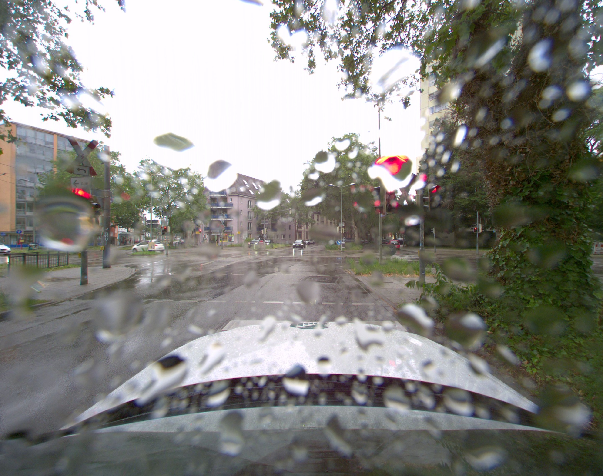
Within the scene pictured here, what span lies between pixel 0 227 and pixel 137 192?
3764 cm

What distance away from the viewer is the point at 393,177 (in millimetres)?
6859

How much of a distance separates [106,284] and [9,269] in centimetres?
981

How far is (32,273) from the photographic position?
422 inches

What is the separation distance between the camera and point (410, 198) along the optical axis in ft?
23.1

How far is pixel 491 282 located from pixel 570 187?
31297 millimetres

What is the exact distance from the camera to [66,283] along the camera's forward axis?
26.4ft

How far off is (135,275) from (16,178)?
57155mm

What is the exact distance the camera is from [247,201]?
2220 inches

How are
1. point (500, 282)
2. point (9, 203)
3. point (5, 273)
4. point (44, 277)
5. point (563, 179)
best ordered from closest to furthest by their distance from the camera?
point (500, 282) < point (44, 277) < point (5, 273) < point (563, 179) < point (9, 203)

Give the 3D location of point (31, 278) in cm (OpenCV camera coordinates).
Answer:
(-1114, 169, 916)

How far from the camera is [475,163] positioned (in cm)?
362

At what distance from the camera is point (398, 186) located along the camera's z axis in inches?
276

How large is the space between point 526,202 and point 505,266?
95.1 ft

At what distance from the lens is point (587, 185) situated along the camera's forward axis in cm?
2270

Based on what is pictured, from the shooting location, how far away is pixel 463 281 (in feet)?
14.6

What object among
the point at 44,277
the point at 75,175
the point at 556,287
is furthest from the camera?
the point at 44,277

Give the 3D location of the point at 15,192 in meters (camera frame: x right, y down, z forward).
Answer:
(-53.35, -8.05, 41.54)

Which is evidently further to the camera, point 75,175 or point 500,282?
point 75,175

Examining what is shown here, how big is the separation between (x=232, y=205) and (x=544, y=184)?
52.5m

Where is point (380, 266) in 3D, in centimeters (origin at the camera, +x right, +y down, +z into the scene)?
(330, 131, 1000)

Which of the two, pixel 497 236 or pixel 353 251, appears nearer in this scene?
pixel 353 251

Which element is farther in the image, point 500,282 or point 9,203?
point 9,203
